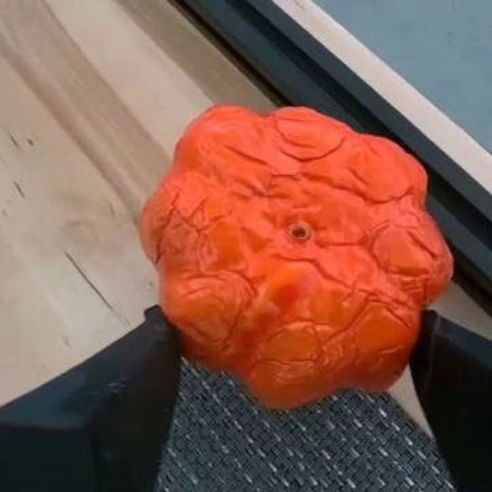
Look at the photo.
the depth at the orange pumpkin?
(A) 0.09 m
(B) 0.02 m
(C) 0.05 m
Answer: A
How far should the jaws open to grab the orange pumpkin?
(A) 0.04 m
(B) 0.06 m
Answer: B
